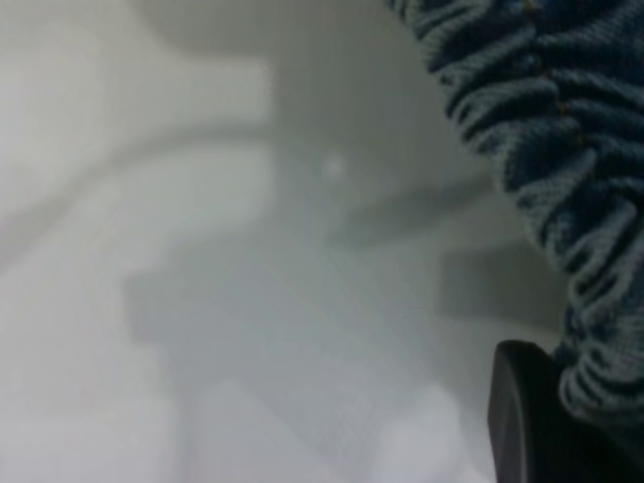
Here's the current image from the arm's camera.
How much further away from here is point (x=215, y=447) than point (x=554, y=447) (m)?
0.079

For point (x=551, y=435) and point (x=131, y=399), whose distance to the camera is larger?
point (x=131, y=399)

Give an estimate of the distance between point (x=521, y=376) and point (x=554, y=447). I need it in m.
0.022

